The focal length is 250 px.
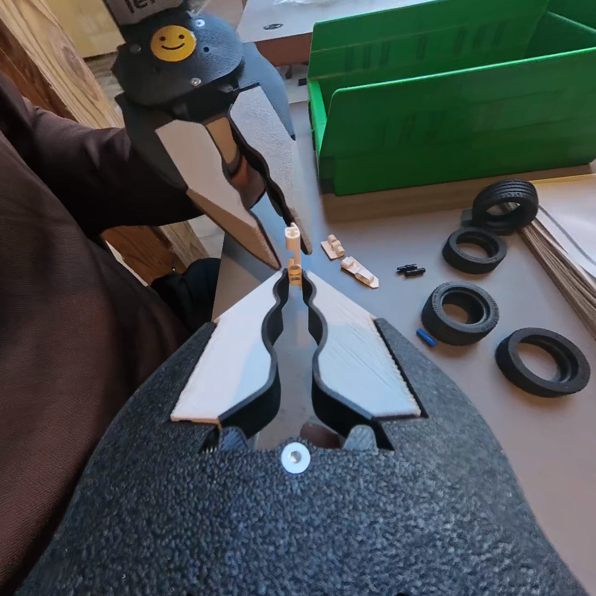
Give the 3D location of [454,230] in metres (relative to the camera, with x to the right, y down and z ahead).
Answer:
(0.149, -0.064, 0.237)

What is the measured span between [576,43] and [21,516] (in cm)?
60.2

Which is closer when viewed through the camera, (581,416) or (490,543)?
(490,543)

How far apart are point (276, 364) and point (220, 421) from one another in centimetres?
2.3

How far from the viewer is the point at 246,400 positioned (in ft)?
0.219

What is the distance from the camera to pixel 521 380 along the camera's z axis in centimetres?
15.5

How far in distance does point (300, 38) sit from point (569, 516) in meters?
0.574

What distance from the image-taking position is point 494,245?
0.688 feet

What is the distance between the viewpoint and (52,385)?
15.7 cm

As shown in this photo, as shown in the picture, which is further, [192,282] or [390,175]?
[192,282]

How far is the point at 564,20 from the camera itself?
10.86 inches

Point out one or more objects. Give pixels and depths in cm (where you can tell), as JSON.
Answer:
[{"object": "green bin", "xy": [451, 113], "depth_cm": 21.0}, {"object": "grey table", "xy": [466, 386]}, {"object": "blue pin", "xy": [425, 337], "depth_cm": 18.0}]

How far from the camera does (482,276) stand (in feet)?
0.679

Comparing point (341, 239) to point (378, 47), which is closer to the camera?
point (341, 239)

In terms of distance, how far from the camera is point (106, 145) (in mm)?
255

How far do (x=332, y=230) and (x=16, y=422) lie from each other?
26.5 cm

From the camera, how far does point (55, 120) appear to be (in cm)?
25.5

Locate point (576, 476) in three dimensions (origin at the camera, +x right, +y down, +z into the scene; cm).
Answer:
(15.1, 9.6, 13.5)
